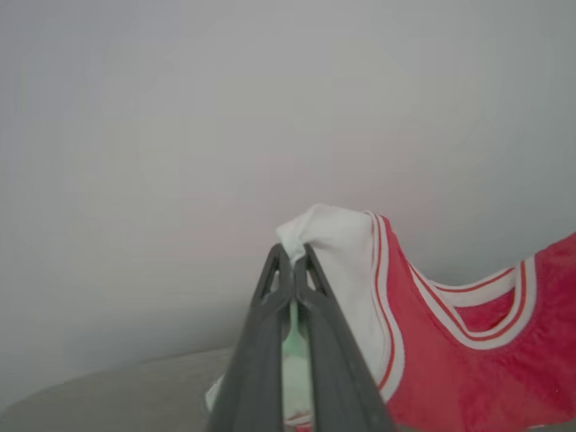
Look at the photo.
camera to the spot at (123, 380) distance pls
Write numbers in words. Thirty centimetres
please estimate depth for the spot at (484, 242)
Write numbers in words. Forty-six centimetres
What's the camera's distance to the spot at (111, 389)? Write numbers in words. Twenty-nine centimetres
Between the spot at (106, 387) and the spot at (379, 205), which is at greater depth? The spot at (379, 205)
More than 50 centimetres between the camera and the spot at (167, 396)? Answer yes or no. No
How far away does the spot at (168, 374) sit from the point where this was shot? Write numbers in words. Thirty centimetres
